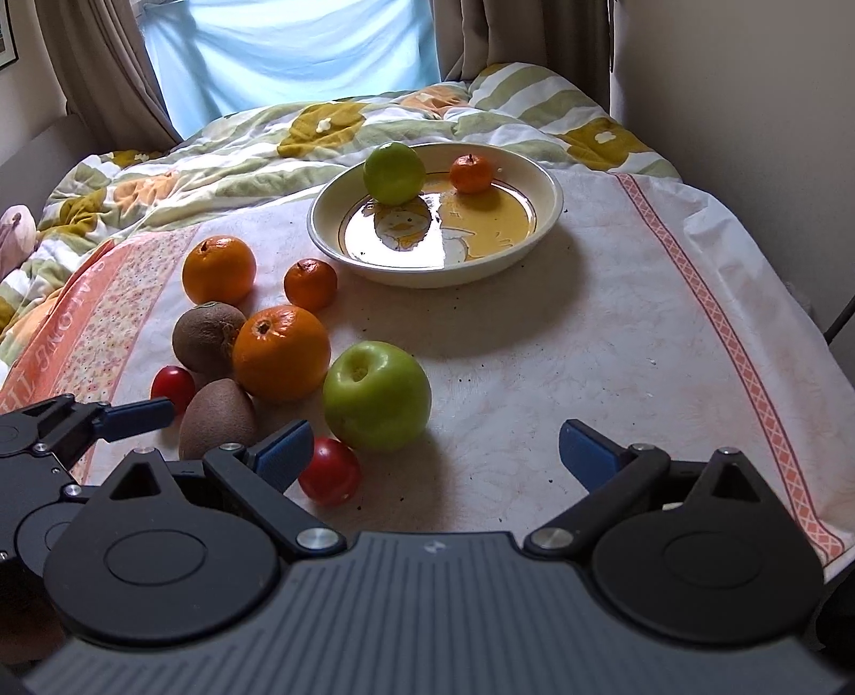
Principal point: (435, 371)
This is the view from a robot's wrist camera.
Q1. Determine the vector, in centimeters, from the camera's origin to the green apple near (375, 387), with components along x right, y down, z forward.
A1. -2.5, 2.5, 17.1

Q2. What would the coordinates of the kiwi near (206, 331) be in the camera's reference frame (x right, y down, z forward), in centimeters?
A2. -14.1, 0.1, 22.1

